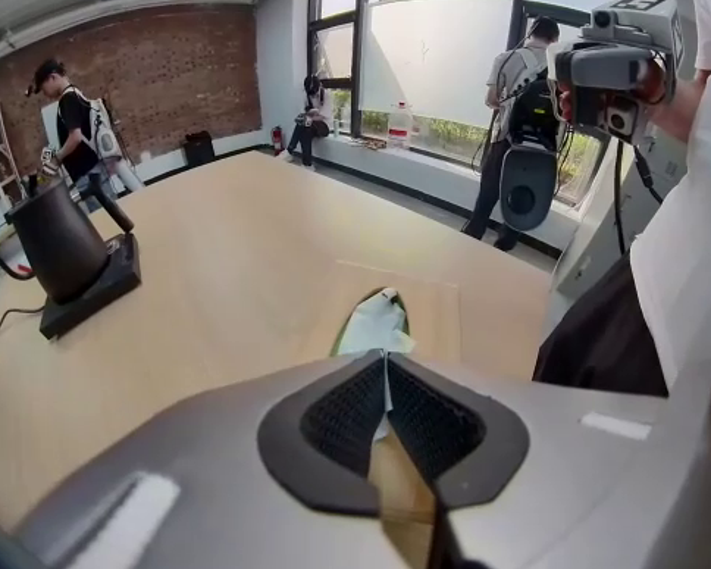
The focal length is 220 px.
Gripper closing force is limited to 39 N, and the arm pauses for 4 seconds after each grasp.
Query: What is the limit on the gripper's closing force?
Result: The gripper's closing force is limited to 39 N.
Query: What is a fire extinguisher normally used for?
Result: Putting out small fires.
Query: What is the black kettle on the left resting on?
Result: The black kettle is resting on a flat black base on the table.
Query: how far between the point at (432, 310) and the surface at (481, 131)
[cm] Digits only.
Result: 217.9
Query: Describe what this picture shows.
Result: A gripper holds a pale, crumpled, thin material above a light wooden table, with a black kettle on the left and several people in a room with a brick wall and large windows.
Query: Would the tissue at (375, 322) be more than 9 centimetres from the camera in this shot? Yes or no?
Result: yes
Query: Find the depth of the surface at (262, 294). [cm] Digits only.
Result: 27.1
